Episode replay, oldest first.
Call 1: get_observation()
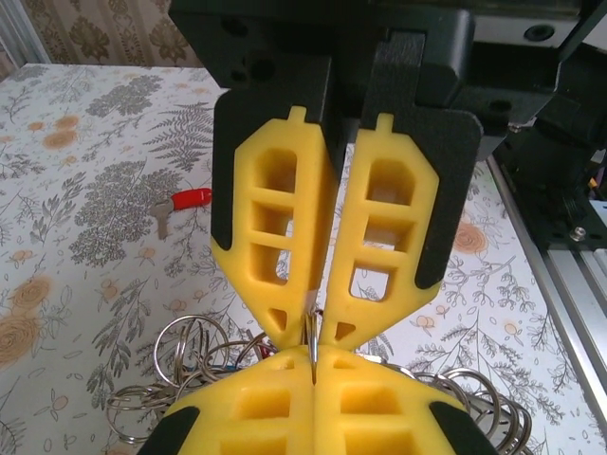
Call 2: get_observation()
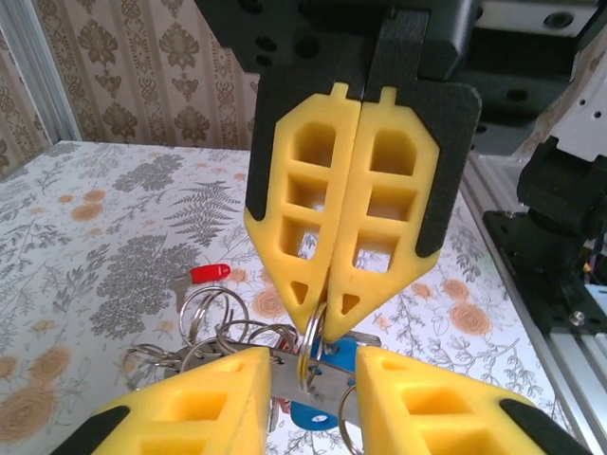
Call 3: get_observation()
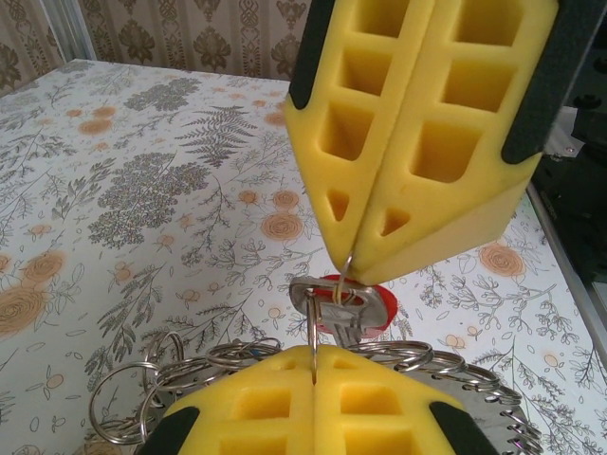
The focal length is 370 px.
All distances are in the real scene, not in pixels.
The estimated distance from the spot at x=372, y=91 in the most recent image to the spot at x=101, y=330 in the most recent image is 10.5 inches.
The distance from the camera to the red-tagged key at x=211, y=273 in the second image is 15.9 inches.
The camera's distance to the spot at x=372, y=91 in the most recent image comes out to 3.1 inches.
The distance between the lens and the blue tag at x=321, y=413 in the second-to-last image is 4.7 inches.
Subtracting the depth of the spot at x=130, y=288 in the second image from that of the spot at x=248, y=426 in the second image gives -12.9 inches.
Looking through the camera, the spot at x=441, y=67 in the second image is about 3.2 inches away.
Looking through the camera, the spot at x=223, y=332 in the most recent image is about 10.5 inches away.
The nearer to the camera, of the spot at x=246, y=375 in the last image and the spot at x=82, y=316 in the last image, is the spot at x=246, y=375 in the last image.
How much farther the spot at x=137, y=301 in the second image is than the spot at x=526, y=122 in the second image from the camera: 10.4 inches.
